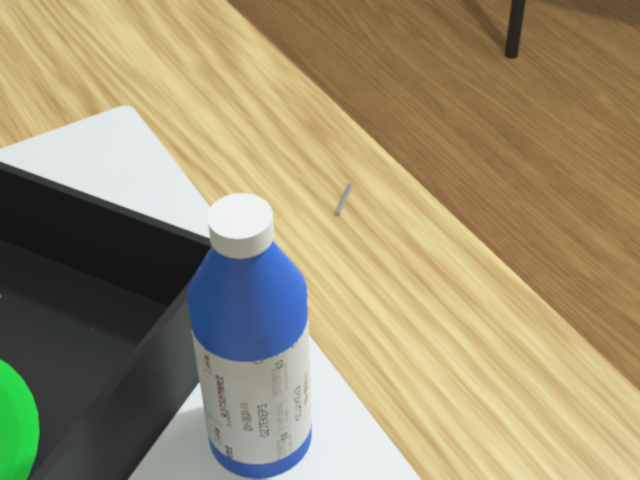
nearest pick (the bottle at x=251, y=343, the spot at x=406, y=119):
the bottle at x=251, y=343
nearest pick (the spot at x=218, y=261, the spot at x=37, y=453):
the spot at x=218, y=261
nearest pick (the spot at x=226, y=380, the spot at x=43, y=240):
the spot at x=226, y=380
depth reading for the spot at x=527, y=362:
64.9 cm
depth at the spot at x=167, y=225:
62.9 cm
